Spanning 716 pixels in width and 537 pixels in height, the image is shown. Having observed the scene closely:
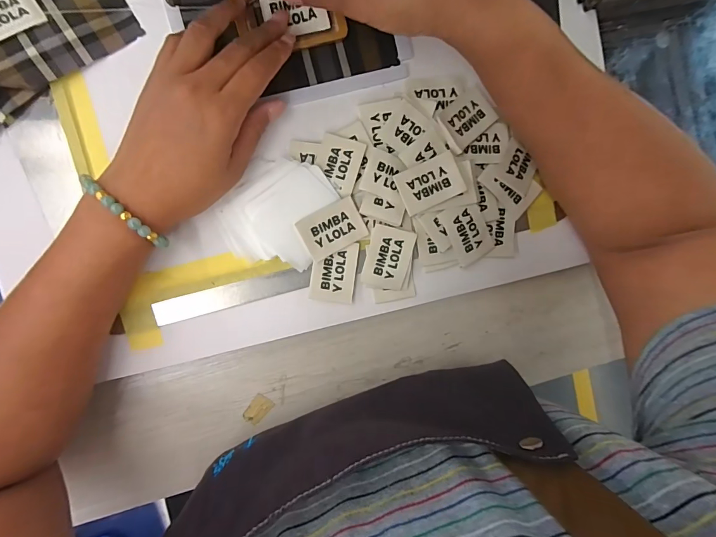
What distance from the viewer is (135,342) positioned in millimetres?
273

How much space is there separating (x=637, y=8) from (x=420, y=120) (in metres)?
0.228

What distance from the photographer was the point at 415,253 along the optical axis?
0.976 feet

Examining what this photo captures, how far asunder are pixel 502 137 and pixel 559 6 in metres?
0.121

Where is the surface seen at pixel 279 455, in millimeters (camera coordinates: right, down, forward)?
(-49, 117, 229)

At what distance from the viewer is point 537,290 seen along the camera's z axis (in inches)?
13.29

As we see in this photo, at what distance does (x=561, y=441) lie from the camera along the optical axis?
20.7 cm

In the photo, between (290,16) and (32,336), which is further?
(290,16)

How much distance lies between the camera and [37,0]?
23.9 centimetres

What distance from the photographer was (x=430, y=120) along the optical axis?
11.11 inches

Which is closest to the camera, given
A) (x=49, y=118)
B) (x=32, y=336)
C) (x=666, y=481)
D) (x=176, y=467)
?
(x=666, y=481)

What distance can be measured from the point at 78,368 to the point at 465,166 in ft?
1.029

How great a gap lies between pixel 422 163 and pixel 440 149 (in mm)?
17

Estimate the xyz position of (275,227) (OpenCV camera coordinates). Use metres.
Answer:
(-0.063, -0.031, 0.273)

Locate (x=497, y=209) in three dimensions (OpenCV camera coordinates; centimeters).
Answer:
(11.2, -4.8, 30.2)

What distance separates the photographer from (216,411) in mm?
309

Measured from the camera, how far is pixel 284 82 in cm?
27.1

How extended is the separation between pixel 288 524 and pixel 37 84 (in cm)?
33.2

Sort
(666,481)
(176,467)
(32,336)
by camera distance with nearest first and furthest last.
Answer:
(666,481) → (32,336) → (176,467)

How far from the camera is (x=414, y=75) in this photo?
0.288 metres

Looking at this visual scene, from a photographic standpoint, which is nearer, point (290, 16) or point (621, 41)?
point (290, 16)

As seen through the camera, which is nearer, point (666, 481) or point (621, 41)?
point (666, 481)

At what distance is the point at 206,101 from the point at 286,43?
7.8 centimetres
